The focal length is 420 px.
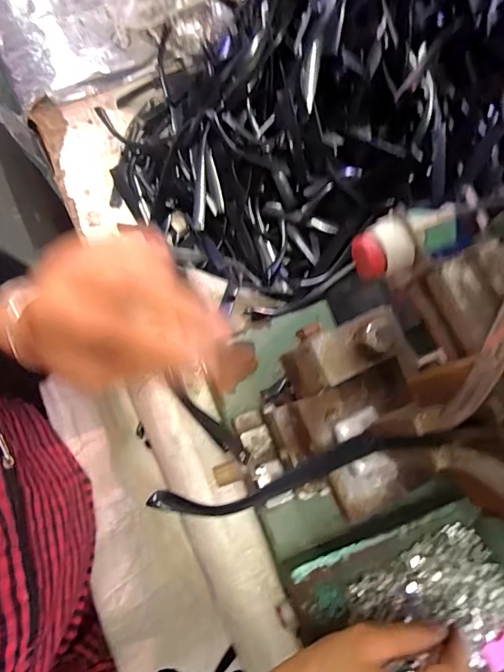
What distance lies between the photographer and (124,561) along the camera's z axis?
17.37 inches

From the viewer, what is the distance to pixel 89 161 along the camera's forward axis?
1.691ft

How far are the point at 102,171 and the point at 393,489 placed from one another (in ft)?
1.59

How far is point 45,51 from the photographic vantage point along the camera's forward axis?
522mm

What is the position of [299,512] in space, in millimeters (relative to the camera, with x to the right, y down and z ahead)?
(44, 172, 405)

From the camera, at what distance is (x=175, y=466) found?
0.43 m

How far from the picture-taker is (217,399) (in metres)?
0.41

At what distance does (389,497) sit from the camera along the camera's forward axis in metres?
0.27

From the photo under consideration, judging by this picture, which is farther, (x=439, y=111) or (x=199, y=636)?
(x=199, y=636)

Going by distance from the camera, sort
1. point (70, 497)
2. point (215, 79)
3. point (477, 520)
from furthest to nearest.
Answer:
1. point (215, 79)
2. point (477, 520)
3. point (70, 497)

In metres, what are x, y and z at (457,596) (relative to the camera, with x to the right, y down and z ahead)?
(0.176, 0.226, 0.372)

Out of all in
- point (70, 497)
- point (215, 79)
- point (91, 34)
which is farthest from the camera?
point (91, 34)

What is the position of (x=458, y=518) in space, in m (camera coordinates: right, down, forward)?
(0.186, 0.167, 0.394)

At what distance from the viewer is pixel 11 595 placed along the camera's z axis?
0.768ft

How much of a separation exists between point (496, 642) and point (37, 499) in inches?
15.87

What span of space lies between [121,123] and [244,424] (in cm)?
40.8

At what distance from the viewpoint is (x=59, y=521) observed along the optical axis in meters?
0.32

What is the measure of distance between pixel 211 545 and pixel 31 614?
0.20m

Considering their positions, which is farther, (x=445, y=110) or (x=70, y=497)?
(x=445, y=110)

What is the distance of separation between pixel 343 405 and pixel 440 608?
24.3 centimetres

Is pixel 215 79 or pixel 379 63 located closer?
pixel 379 63

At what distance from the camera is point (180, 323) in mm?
205

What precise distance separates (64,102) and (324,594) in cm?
61.5
